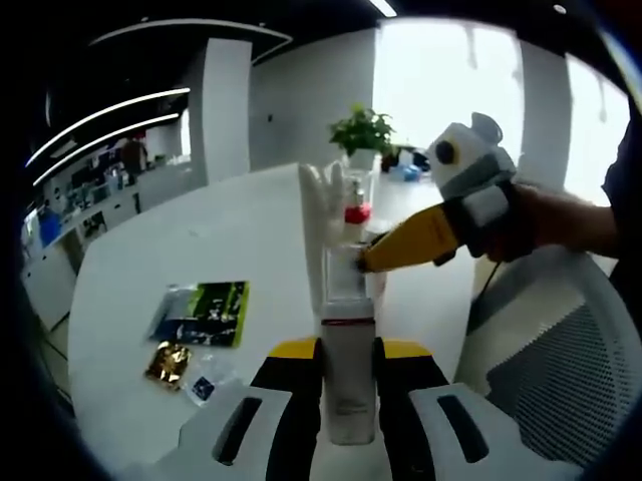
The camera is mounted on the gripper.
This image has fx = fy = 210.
Compute the depth of point (274, 73) in camera coordinates.
(A) 85.1 inches
(B) 55.3 inches
Answer:
A
In terms of depth, which comes first from the camera: point (262, 175) or the white bottle at (348, 386)?
(A) the white bottle at (348, 386)
(B) point (262, 175)
Answer:
A
Camera-to-point (211, 96) range?
(A) 64.7 inches
(B) 177.1 inches
(C) 107.0 inches
(D) 293.0 inches
Answer:
A
